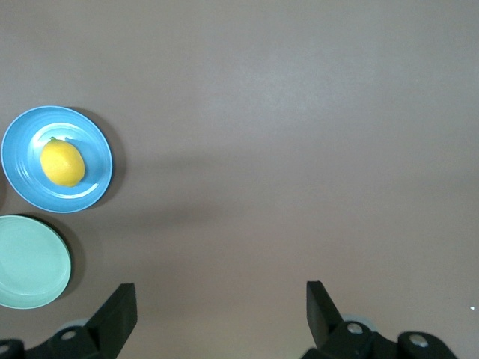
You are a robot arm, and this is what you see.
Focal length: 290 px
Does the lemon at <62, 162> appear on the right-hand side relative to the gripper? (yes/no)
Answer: no
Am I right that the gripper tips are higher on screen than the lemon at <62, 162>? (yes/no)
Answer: no
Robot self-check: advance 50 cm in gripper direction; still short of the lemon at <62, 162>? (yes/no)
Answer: no
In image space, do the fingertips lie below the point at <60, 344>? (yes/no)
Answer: no
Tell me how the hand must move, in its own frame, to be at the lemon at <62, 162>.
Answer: left by 28.6 cm, up by 5.3 cm, forward by 32.9 cm
